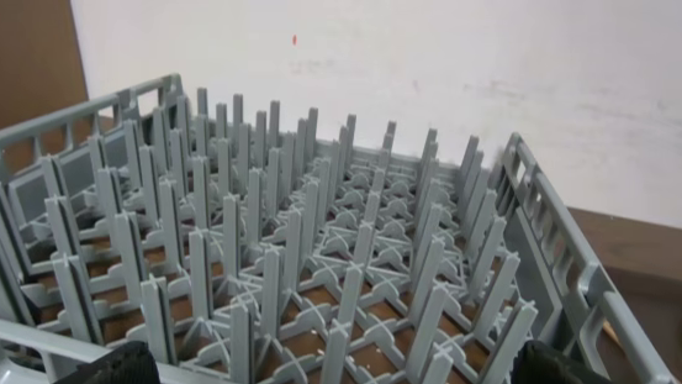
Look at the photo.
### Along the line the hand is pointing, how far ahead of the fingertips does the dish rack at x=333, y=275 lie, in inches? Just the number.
8.8

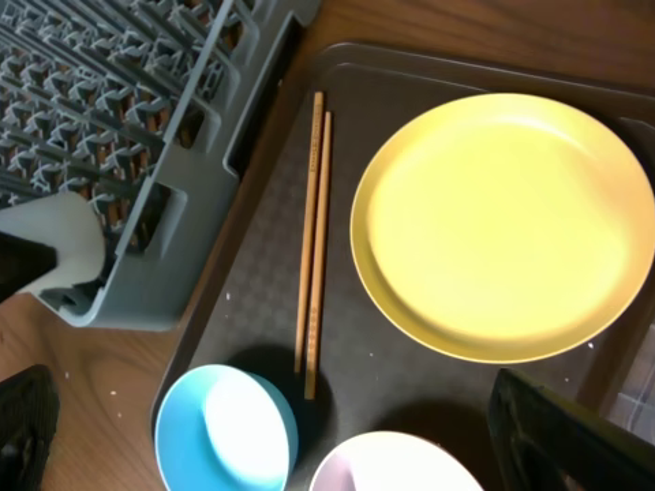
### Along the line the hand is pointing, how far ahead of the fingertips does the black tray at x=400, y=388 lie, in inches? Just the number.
7.1

